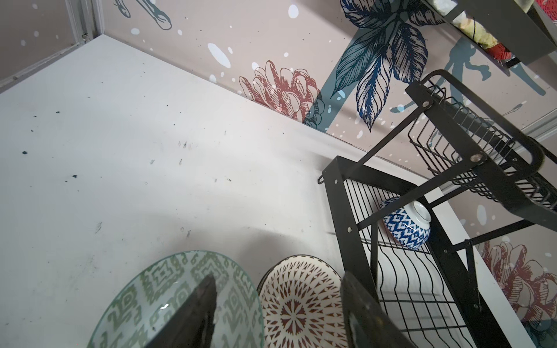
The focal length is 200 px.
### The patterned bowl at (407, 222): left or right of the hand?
right

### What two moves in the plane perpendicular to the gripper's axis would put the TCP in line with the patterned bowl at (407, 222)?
right by 27.1 cm / down by 18.8 cm

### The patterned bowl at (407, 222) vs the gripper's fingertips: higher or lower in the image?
higher

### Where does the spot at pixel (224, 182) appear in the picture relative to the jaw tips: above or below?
above

